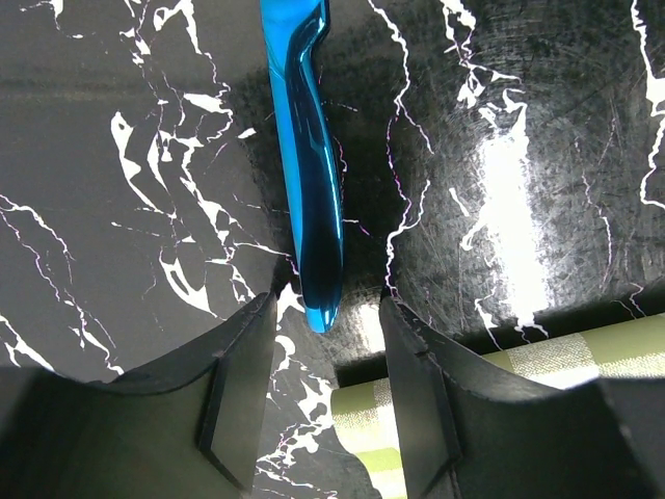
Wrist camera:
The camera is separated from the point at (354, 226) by 143 mm.
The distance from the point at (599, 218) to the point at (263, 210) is 113 mm.
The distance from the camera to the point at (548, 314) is 147 mm.
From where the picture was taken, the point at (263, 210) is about 144 mm away.
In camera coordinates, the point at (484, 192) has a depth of 133 mm.
